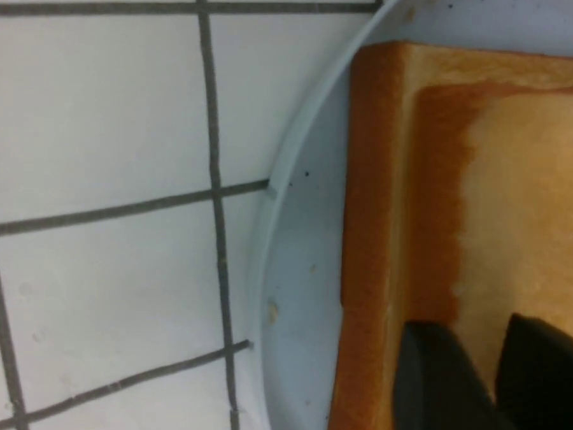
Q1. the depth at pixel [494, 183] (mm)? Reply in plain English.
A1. From the lens, pixel [494, 183] is about 120 millimetres away.

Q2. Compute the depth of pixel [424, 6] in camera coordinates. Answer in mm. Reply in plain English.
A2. Pixel [424, 6] lies at roughly 151 millimetres from the camera.

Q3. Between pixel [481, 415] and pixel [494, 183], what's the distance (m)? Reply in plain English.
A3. Measured point to point, pixel [481, 415] and pixel [494, 183] are 0.050 metres apart.

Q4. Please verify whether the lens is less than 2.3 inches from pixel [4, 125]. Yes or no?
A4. no

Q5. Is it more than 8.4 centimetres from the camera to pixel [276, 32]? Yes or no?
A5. yes

